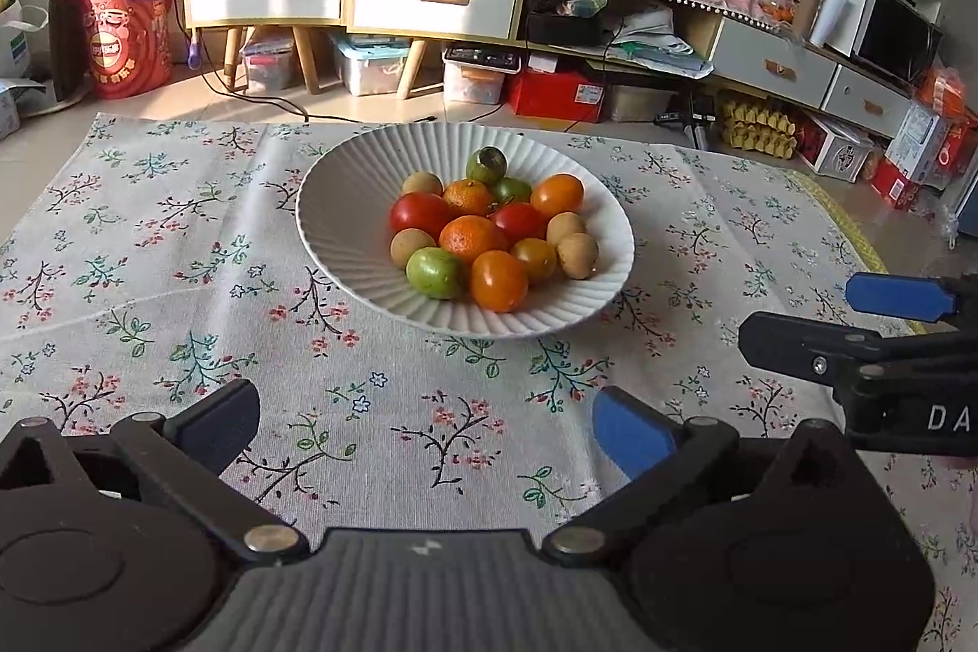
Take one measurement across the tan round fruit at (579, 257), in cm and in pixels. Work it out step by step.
Actual size: about 2.6 cm
Edge pixels: (574, 233), (584, 278)
Apparent size = sqrt((584 - 574)^2 + (278 - 233)^2) = 46 px
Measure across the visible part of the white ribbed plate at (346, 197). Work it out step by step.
Actual size: about 20.3 cm
Edge pixels: (298, 197), (632, 261)
Apparent size = sqrt((632 - 298)^2 + (261 - 197)^2) = 340 px
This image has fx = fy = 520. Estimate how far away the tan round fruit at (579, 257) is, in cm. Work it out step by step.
Depth = focal length * actual size / apparent size = 520 * 2.6 / 46 = 29.4 cm
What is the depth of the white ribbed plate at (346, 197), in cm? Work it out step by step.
Depth = focal length * actual size / apparent size = 520 * 20.3 / 340 = 31.0 cm
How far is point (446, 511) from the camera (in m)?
0.22
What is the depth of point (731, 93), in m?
1.23
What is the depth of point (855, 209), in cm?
121.2
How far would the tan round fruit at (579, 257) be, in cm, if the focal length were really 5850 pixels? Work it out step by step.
Depth = focal length * actual size / apparent size = 5850 * 2.6 / 46 = 330.7 cm
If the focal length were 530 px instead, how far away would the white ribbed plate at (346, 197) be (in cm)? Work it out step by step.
Depth = focal length * actual size / apparent size = 530 * 20.3 / 340 = 31.6 cm
